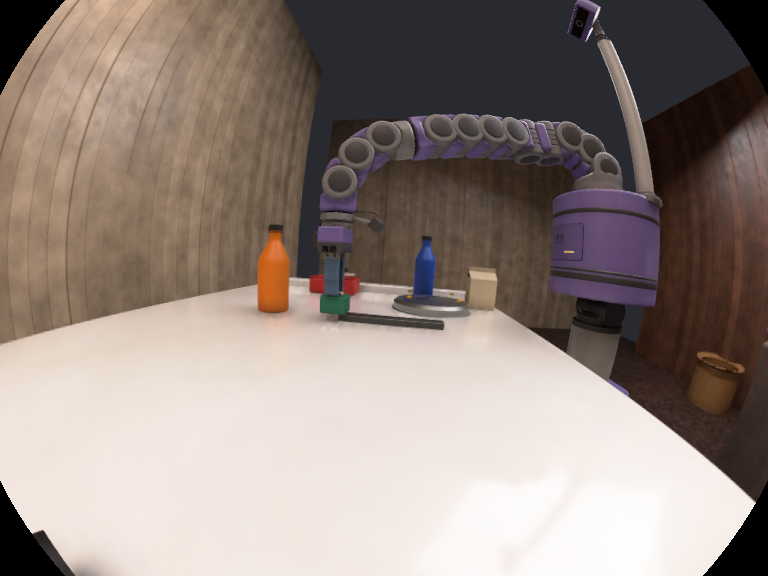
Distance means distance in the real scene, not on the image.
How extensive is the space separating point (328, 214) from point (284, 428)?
0.40 meters

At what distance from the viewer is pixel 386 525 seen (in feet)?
0.32

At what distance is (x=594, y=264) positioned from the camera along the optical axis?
17.73 inches

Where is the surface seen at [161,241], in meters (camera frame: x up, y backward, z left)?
(0.175, -0.709, 0.836)

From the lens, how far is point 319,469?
5.48 inches

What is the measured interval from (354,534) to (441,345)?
0.35m

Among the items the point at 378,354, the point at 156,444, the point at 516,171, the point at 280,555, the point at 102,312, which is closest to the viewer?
the point at 280,555

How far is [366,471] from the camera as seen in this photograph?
0.14 meters

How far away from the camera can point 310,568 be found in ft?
0.21

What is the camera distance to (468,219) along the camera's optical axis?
284.3 centimetres

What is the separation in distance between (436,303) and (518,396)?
16.91 inches

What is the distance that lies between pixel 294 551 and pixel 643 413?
34.6 cm

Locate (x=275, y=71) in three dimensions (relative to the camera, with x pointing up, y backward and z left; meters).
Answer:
(1.388, -1.147, 0.696)

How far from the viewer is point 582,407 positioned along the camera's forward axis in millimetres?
203

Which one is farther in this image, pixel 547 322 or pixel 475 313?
pixel 547 322

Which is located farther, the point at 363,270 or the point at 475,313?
the point at 363,270

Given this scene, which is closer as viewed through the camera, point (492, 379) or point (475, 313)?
point (492, 379)

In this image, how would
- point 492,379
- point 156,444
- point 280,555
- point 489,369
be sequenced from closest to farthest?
point 280,555
point 156,444
point 492,379
point 489,369

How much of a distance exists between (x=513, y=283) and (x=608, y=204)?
2679 millimetres

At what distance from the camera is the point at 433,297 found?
0.72 metres

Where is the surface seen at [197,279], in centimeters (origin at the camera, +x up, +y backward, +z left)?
(3.8, -93.9, 82.4)

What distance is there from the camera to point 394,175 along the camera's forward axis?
2875mm

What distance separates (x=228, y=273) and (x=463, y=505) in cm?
136.7
